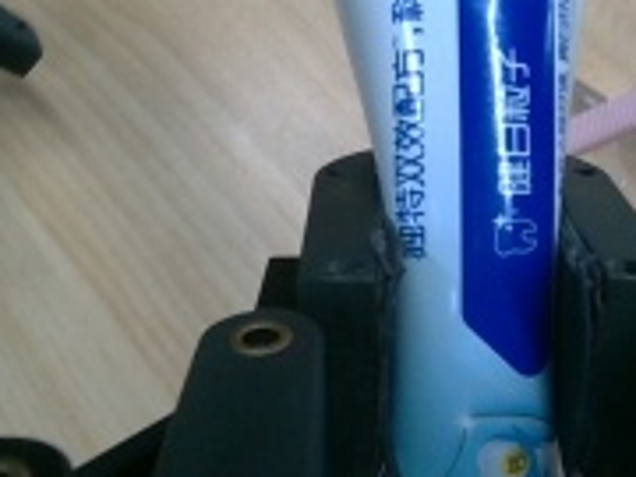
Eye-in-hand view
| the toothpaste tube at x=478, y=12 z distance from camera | 7.2cm |
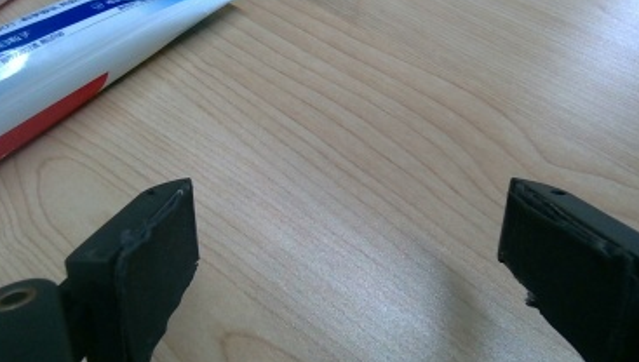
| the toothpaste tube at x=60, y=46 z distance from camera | 14.0cm |
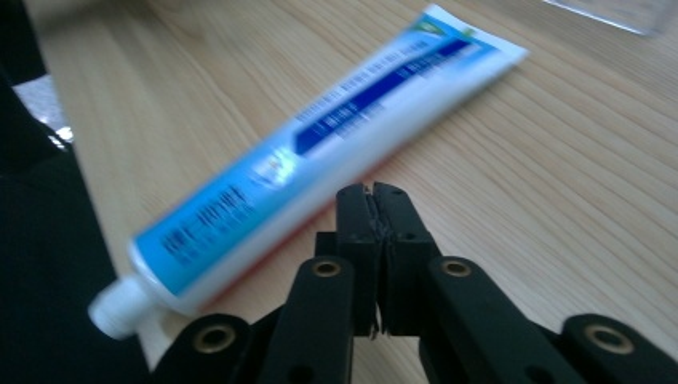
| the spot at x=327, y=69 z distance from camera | 19.7cm |
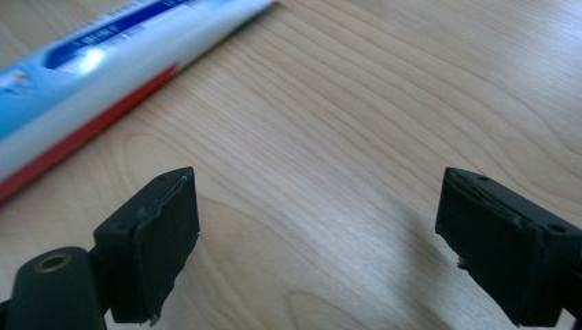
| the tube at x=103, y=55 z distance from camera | 12.4cm |
